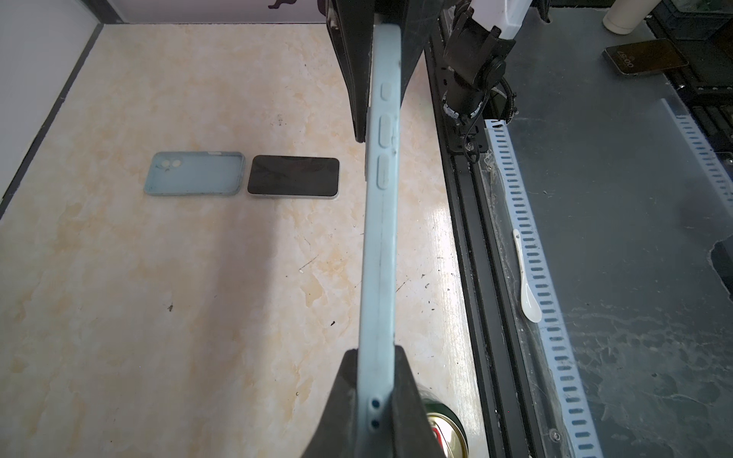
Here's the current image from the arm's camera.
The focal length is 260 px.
<question>How wide is the bare dark phone where the fingers would close on it?
1) 0.068 m 2) 0.043 m 3) 0.028 m 4) 0.018 m</question>
<answer>1) 0.068 m</answer>
<question>Along whichever side is longest, how long is the bare dark phone?
1) 0.297 m 2) 0.424 m 3) 0.146 m 4) 0.209 m</question>
<answer>3) 0.146 m</answer>
<question>Who's farther from the camera here, the empty blue case at pixel 194,174 or the pale blue phone case at pixel 380,237?
1) the pale blue phone case 2) the empty blue case</question>
<answer>2) the empty blue case</answer>
